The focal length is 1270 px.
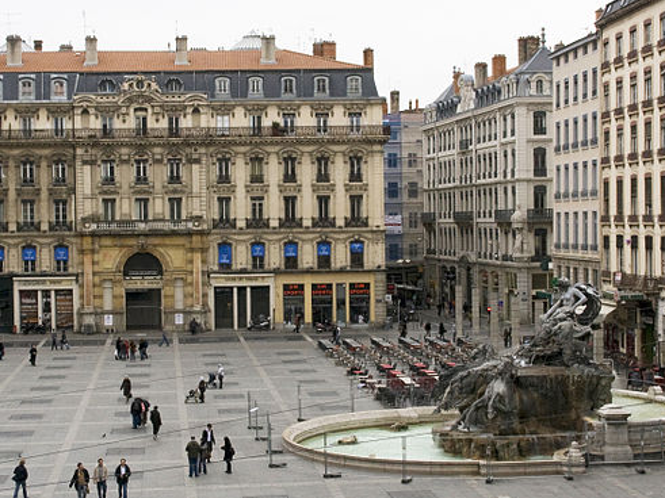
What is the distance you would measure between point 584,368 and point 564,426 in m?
2.15

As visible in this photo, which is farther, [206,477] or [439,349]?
[439,349]

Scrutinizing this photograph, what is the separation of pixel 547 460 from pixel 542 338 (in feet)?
18.3

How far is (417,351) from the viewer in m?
69.7

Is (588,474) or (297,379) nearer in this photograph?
(588,474)

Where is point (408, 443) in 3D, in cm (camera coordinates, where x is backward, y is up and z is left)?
(-4428, -677, -264)

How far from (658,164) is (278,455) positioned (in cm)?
3146

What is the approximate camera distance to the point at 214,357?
74.2 meters

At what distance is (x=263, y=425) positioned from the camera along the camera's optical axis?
49179 mm

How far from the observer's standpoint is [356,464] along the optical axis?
133ft

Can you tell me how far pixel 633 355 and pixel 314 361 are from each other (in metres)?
17.7

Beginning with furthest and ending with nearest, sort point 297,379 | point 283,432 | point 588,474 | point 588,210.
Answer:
point 588,210, point 297,379, point 283,432, point 588,474

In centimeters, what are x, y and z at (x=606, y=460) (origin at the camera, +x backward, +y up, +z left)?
(-4028, -669, -862)

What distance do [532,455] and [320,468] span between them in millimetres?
6888

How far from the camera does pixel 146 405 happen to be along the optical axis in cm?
4966

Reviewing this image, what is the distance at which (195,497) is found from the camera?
122 ft

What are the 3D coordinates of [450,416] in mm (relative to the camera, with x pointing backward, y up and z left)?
(-48029, -6315, -4443)

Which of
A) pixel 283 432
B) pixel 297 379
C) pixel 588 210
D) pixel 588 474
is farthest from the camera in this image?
pixel 588 210

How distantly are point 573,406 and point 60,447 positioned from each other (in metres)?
18.1

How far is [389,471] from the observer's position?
131ft

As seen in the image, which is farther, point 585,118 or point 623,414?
point 585,118

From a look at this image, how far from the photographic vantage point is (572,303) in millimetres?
44816

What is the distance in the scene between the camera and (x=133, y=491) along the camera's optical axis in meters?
37.9
